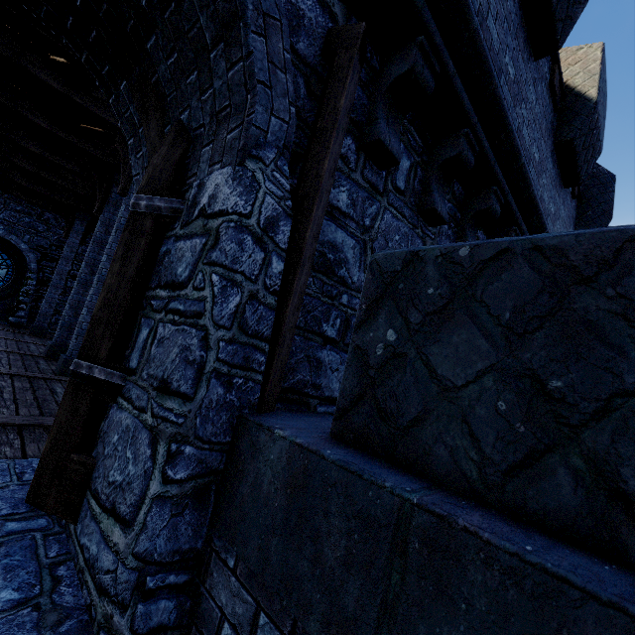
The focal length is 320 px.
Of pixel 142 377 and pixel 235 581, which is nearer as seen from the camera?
pixel 235 581

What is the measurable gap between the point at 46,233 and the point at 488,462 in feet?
64.2

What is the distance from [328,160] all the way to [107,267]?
6858 mm

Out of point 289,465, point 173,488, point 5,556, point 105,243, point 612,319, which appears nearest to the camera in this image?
point 612,319

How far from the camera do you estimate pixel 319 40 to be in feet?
7.00

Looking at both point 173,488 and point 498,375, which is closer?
point 498,375

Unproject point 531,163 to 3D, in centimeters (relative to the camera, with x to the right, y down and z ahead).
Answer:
(295, -213, 438)

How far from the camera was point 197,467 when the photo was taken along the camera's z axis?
148cm

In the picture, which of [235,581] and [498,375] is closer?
[498,375]

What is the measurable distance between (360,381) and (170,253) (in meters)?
1.46

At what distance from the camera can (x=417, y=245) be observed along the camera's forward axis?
10.6 feet

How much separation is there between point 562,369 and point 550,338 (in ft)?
0.34

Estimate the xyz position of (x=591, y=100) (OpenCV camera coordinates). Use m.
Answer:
(4.42, -3.49, 5.12)

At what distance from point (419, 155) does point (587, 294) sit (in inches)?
104

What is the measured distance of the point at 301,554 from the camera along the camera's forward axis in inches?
44.9

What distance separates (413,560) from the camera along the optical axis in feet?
2.93

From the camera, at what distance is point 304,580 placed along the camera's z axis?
1103 millimetres

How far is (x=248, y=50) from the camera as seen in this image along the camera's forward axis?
1.69 m

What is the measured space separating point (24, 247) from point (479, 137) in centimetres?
1849

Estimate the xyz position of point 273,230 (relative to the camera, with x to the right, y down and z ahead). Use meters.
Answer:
(-0.24, -0.47, 1.70)

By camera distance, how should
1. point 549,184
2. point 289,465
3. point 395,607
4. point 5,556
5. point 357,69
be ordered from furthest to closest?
point 549,184
point 357,69
point 5,556
point 289,465
point 395,607

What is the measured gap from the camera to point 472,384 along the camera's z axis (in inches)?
46.3

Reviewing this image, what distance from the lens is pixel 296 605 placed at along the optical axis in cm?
110
